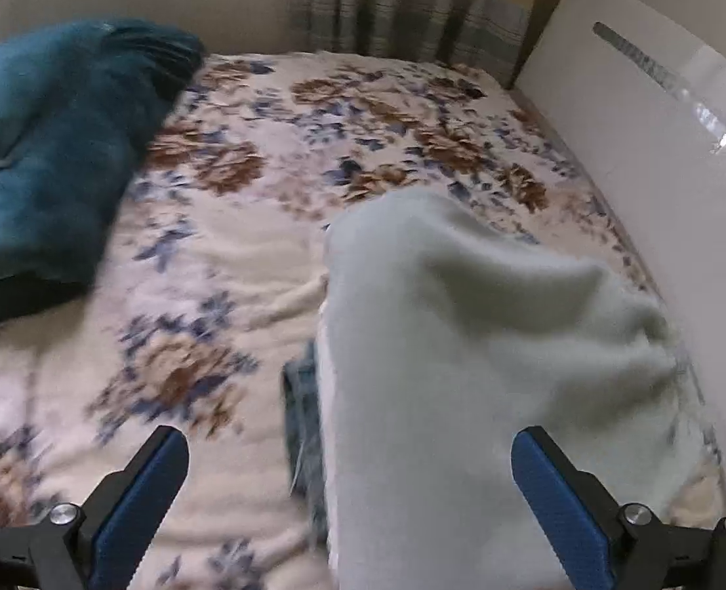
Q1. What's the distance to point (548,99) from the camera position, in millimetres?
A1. 982

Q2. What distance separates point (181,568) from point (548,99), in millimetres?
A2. 1305

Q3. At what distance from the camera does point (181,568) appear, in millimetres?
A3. 291

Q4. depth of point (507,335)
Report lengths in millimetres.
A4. 245

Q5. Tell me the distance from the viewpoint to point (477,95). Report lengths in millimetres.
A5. 955

